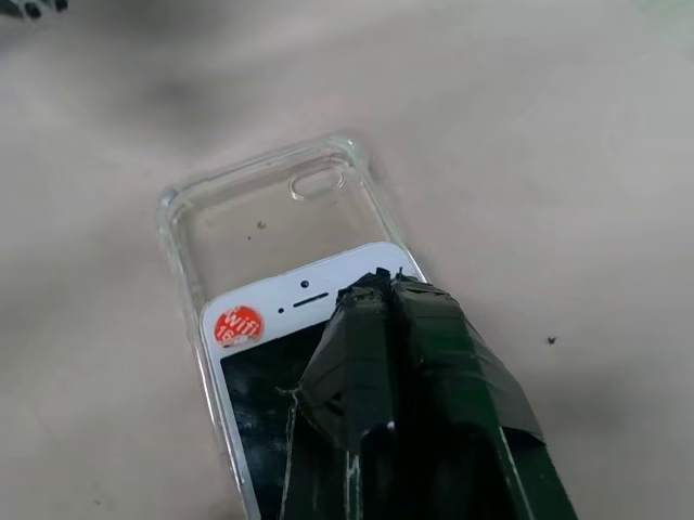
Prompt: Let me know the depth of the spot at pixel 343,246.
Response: 12 cm

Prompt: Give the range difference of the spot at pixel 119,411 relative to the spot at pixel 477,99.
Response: -4 cm

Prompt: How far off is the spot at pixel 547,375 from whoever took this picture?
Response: 10 cm

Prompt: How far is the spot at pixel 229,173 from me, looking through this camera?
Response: 12 cm

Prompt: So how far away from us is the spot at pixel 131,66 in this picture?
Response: 13 cm

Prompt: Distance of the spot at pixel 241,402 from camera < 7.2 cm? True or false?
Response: False

